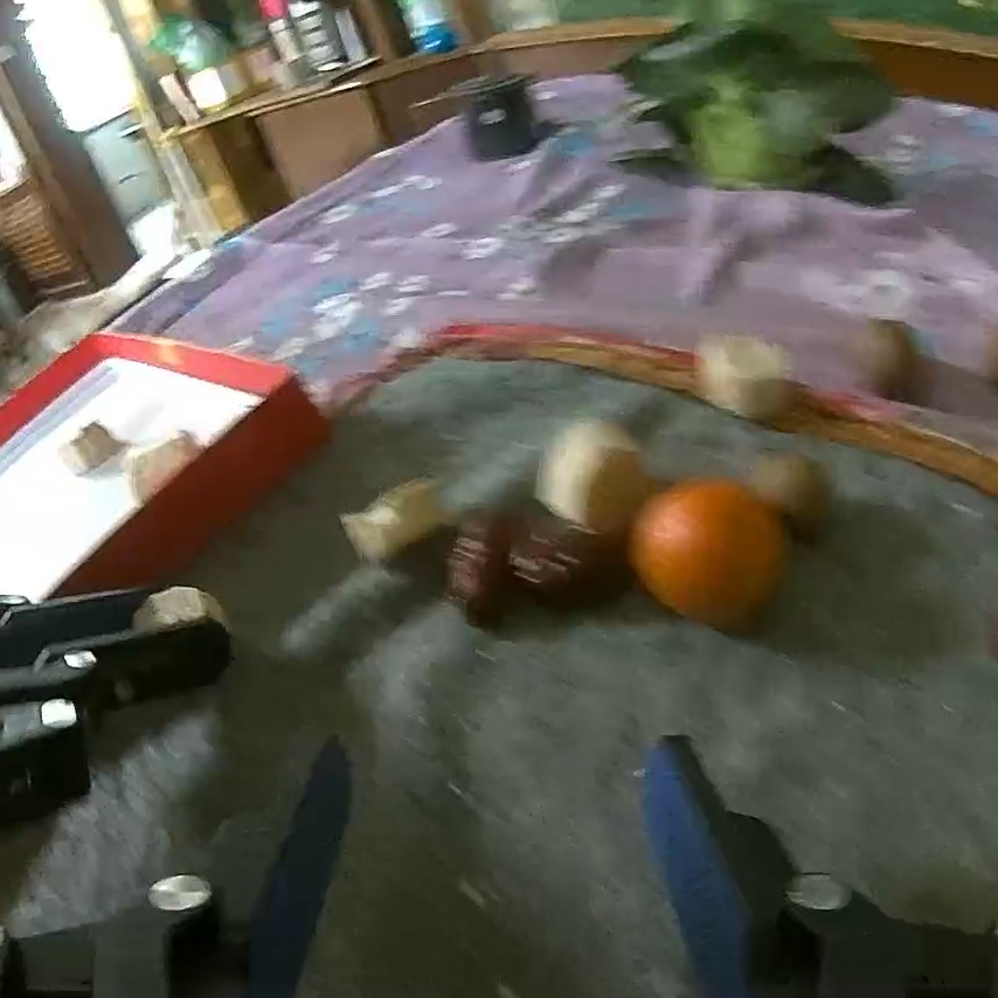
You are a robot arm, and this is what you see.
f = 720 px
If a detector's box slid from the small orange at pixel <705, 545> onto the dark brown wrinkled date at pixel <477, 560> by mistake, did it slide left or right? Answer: Left.
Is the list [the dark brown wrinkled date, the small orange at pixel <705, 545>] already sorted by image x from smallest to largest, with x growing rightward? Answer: Yes.
